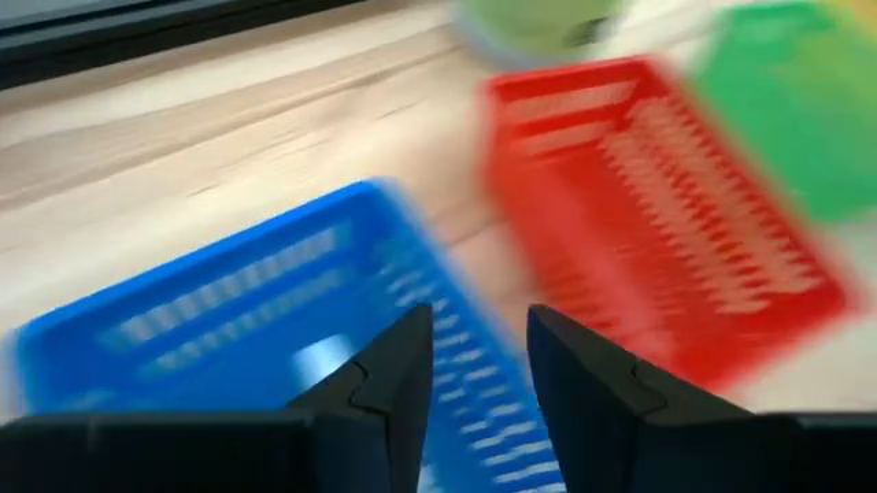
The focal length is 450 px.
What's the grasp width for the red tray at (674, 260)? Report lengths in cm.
about 10.7 cm
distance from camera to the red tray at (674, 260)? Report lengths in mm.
about 230 mm
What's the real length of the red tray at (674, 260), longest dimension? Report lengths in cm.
about 15.1 cm
